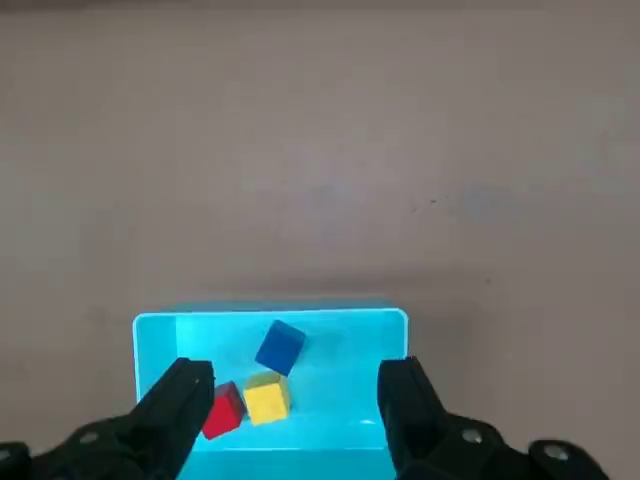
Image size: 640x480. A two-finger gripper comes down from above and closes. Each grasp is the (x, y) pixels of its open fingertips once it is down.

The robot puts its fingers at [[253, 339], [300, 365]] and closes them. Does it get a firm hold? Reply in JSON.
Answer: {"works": true}

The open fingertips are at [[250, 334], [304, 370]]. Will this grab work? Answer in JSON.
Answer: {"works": true}

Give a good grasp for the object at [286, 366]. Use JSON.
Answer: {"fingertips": [[258, 333], [304, 356]]}

